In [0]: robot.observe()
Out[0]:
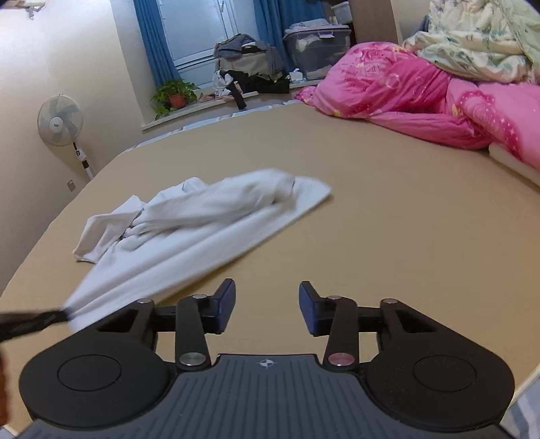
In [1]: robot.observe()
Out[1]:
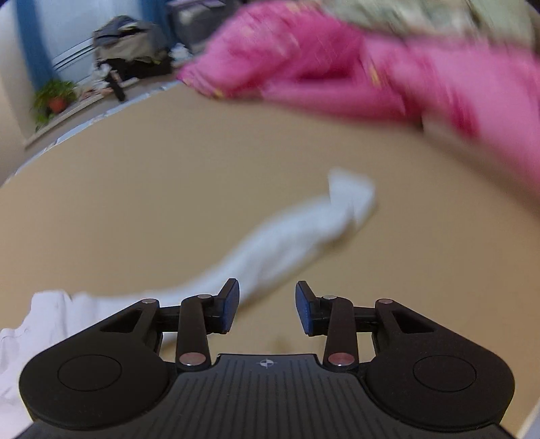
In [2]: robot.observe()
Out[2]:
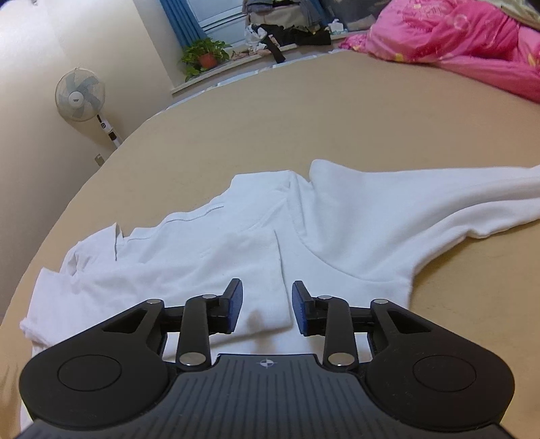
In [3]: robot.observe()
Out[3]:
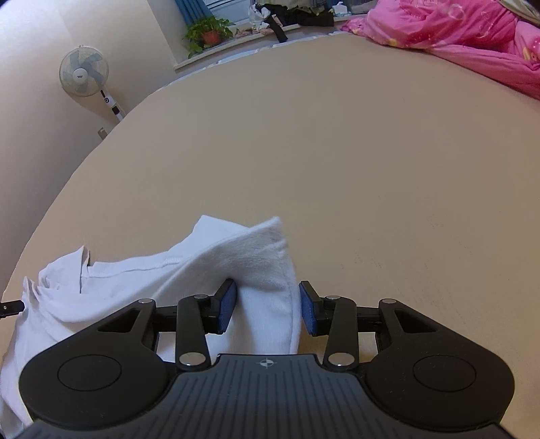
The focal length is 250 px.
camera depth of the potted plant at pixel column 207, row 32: 1.63 metres.
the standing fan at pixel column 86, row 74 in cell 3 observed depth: 1.23 metres.
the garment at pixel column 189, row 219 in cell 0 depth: 0.45 metres.
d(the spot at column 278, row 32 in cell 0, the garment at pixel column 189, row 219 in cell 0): 2.37 metres.
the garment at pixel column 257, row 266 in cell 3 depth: 0.15 metres.
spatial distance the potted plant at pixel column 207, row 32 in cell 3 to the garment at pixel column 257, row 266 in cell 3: 2.30 metres.
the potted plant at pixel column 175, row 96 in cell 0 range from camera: 1.99 metres.
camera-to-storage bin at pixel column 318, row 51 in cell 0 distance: 1.63 metres.
